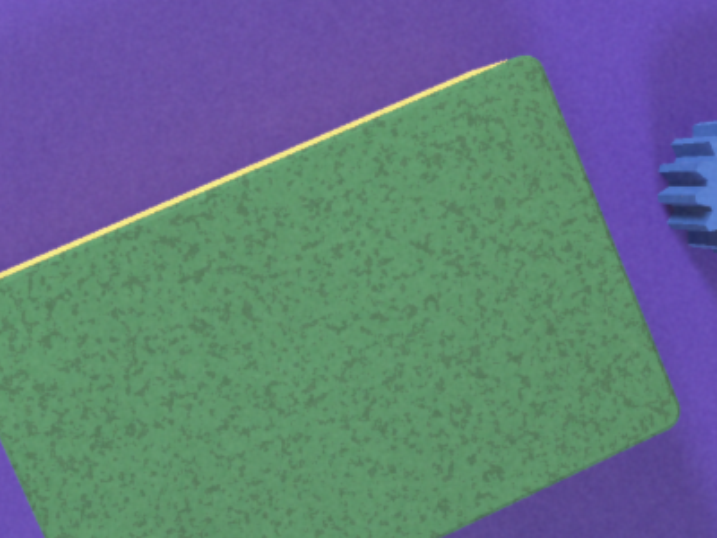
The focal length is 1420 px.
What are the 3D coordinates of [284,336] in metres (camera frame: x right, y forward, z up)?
(-0.013, 0.250, -0.012)

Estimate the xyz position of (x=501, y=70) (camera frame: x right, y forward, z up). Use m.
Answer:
(0.026, 0.254, 0.036)

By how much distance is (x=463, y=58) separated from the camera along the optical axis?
11.38 inches

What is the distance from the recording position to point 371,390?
253mm

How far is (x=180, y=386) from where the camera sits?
0.247 m

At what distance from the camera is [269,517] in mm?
251

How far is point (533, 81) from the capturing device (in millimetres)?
255

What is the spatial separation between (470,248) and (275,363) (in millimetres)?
41

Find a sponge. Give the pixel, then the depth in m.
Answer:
[314, 364], 0.251 m

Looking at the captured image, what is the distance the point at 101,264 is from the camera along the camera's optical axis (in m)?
0.243

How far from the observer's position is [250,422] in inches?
9.81

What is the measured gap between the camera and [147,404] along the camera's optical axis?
0.246 m
